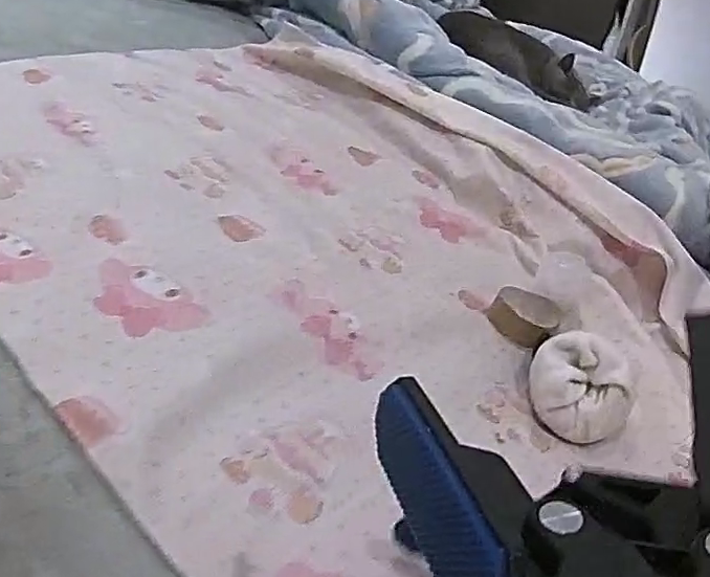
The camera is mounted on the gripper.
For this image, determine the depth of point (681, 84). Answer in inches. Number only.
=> 89
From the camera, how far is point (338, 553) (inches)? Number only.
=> 10
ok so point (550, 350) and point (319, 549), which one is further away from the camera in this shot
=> point (550, 350)
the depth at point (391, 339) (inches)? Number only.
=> 15
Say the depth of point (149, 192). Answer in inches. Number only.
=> 17
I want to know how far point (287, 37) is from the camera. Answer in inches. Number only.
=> 30
